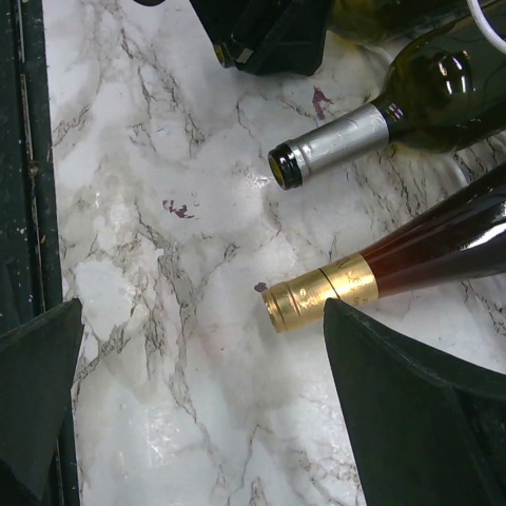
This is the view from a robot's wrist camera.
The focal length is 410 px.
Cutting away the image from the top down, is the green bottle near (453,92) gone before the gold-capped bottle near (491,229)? yes
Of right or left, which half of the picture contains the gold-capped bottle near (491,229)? right
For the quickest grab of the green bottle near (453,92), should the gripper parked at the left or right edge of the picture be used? right
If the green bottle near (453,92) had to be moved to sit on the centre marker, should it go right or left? left
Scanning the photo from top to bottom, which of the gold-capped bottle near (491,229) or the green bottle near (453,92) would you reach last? the gold-capped bottle
